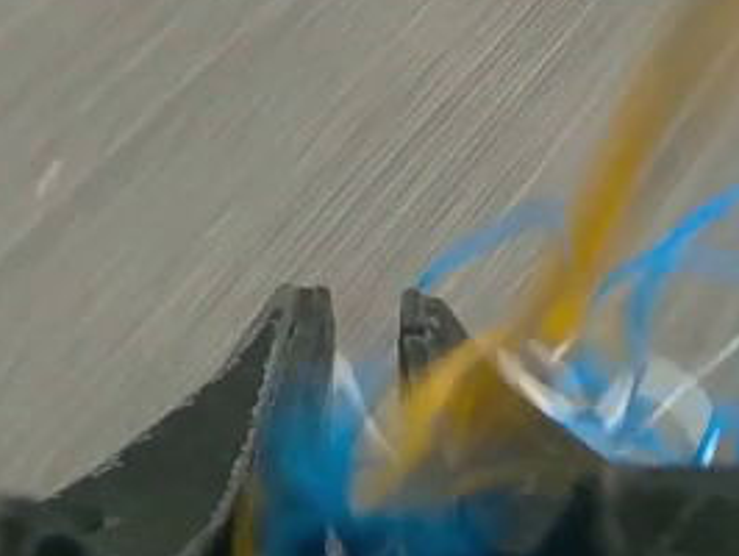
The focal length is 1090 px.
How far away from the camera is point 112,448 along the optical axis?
0.229 m

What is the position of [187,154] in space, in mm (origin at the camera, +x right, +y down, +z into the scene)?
(-44, -30, 265)

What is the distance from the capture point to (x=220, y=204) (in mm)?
260

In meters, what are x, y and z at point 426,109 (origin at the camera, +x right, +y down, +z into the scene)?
(0.015, -0.044, 0.283)

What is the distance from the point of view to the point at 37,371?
23.4 centimetres

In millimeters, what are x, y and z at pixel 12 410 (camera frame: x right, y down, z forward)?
(-74, 27, 229)

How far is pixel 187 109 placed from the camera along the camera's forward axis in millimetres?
271

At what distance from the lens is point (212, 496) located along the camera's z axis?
0.267 ft

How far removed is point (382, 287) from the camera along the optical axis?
0.257 meters

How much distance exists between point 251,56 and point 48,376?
0.326 feet

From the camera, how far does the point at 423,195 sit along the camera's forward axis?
270mm

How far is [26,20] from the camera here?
276 mm

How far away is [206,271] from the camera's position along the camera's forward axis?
25.1cm

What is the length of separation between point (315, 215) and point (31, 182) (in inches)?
2.62

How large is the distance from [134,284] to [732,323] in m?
0.144

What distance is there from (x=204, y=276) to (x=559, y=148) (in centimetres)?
10.0

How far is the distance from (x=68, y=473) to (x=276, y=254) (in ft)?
0.221

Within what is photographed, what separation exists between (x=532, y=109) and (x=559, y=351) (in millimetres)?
71
